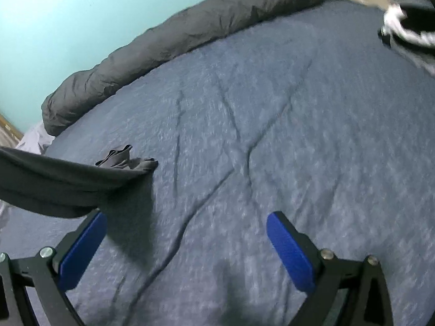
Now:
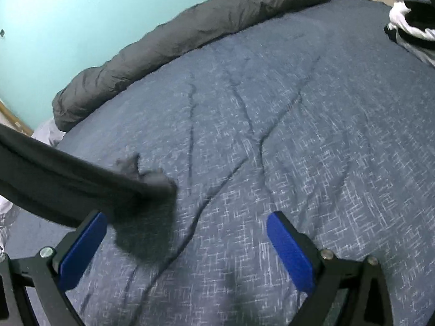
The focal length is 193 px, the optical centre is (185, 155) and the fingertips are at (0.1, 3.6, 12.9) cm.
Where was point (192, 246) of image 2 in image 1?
[177, 260]
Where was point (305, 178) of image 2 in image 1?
[293, 190]
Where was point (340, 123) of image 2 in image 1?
[331, 133]
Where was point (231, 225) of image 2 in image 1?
[217, 238]
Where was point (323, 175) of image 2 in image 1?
[313, 187]
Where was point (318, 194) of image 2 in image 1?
[306, 208]
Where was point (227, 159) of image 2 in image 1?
[214, 170]
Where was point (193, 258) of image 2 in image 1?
[178, 271]
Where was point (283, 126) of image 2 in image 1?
[272, 136]
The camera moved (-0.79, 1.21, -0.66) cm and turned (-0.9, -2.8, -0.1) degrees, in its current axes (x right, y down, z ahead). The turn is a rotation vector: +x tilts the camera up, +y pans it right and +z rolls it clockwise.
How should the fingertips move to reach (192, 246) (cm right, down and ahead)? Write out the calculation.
Same point in image 1: (177, 260)
Lens distortion: too large to triangulate
Estimated depth: about 22.2 cm
Right of the camera: about 0.9 cm
Down from the camera: about 11.5 cm
Offset = (right, down, depth) - fingertips = (0.9, 11.5, 22.2) - (0.1, 3.6, 12.9) = (0.8, 7.9, 9.3) cm
Between the fingers? no
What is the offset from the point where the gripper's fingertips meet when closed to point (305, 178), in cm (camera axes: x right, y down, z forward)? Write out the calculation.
Same point in image 1: (293, 190)
Lens distortion: too large to triangulate
Estimated depth: about 20.4 cm
Right of the camera: about 14.9 cm
Down from the camera: about 2.8 cm
Offset = (right, down, depth) - fingertips = (14.9, 2.8, 20.4) - (0.1, 3.6, 12.9) = (14.8, -0.8, 7.5) cm
Between the fingers? no
